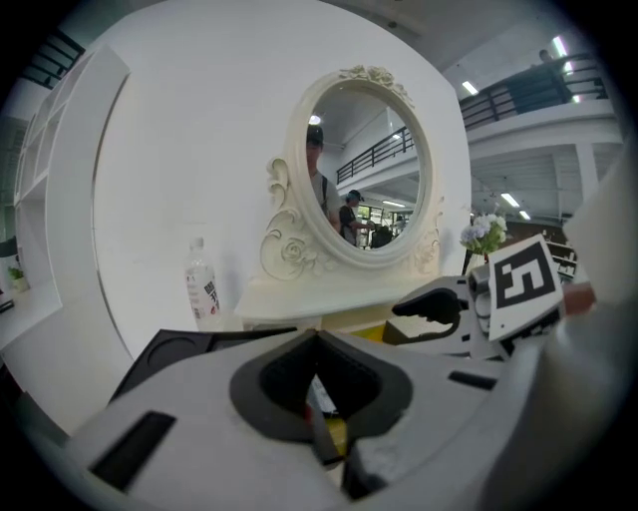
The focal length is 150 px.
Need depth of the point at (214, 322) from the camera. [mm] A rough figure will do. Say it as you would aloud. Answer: Two hundred seventy-eight millimetres
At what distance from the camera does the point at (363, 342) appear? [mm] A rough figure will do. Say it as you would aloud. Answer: Eighty-two millimetres
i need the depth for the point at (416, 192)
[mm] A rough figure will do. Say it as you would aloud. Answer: Four hundred eighty-four millimetres
